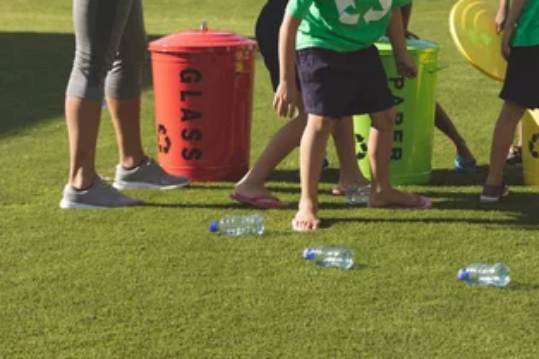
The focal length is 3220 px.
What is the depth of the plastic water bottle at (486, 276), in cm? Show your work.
Endpoints: (456, 275), (510, 275)
Actual size ≈ 15.7 cm
Size in pixels = 510 − 456 = 54 px
Depth = focal length × actual size / size in pixels = 3220 × 15.7 / 54 = 936.2 cm
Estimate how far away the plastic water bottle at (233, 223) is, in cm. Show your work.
Endpoints: (208, 226), (264, 224)
Actual size ≈ 18.7 cm
Size in pixels = √((264 − 208)² + (226 − 224)²) = 56 px
Depth = focal length × actual size / size in pixels = 3220 × 18.7 / 56 = 1075.2 cm
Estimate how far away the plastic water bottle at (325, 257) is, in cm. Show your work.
Endpoints: (302, 252), (354, 260)
Actual size ≈ 15.9 cm
Size in pixels = √((354 − 302)² + (260 − 252)²) = 53 px
Depth = focal length × actual size / size in pixels = 3220 × 15.9 / 53 = 966.0 cm
